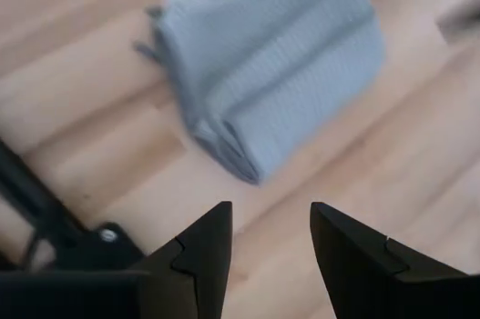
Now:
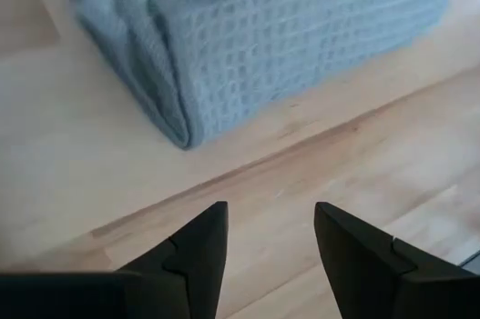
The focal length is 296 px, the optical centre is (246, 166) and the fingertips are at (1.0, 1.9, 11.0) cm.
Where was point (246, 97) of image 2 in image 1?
[280, 146]
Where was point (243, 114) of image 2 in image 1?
[282, 156]
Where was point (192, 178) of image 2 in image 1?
[264, 203]
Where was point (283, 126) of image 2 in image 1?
[311, 156]
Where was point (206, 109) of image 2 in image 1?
[261, 159]
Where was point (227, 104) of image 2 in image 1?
[271, 153]
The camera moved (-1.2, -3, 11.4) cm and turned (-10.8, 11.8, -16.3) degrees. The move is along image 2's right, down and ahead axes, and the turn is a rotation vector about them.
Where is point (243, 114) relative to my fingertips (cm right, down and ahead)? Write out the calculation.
In image 1: (282, 156)
Lens distortion: small
With the camera's turn undone = (282, 156) rotated by (10.8, -11.8, 16.3) degrees = (231, 102)
Disparity in x = 231 - 243 = -12 px
Pixels from centre = 231 - 246 = -15 px
Depth = (focal length * move right - pixels from centre * move ahead) / disparity = (296 * (-1.2) - (-15) * 11.4) / (-12) = (-355.2 - (-171)) / (-12) = -184.2 / (-12) = 15.3 cm
Right of the camera = (x - centre x) * depth / focal length = (243 - 246) * 15.3 / 296 = -0.2 cm
Down from the camera = (y - centre y) * depth / focal length = (114 - 166) * 15.3 / 296 = -2.7 cm
From the fingertips = (right, down, depth) - fingertips = (-0.2, -2.7, 15.3) - (1.0, 1.9, 11.0) = (-1.2, -4.6, 4.3) cm
Would the fingertips close on that exact spot? no
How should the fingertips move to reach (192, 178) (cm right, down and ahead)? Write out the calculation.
In image 1: (264, 203)
Lens distortion: small
With the camera's turn undone = (264, 203) rotated by (10.8, -11.8, 16.3) degrees = (200, 143)
Disparity in y = 143 - 178 = -35 px
Pixels from centre = 143 - 166 = -23 px
Depth = (focal length * move down - pixels from centre * move ahead) / disparity = (296 * (-3) - (-23) * 11.4) / (-35) = (-888 - (-262.2)) / (-35) = -625.8 / (-35) = 17.9 cm
Right of the camera = (x - centre x) * depth / focal length = (192 - 246) * 17.9 / 296 = -3.3 cm
Down from the camera = (y - centre y) * depth / focal length = (178 - 166) * 17.9 / 296 = 0.7 cm
From the fingertips = (right, down, depth) - fingertips = (-3.3, 0.7, 17.9) - (1.0, 1.9, 11.0) = (-4.3, -1.2, 6.9) cm
Would the fingertips close on that exact spot? no
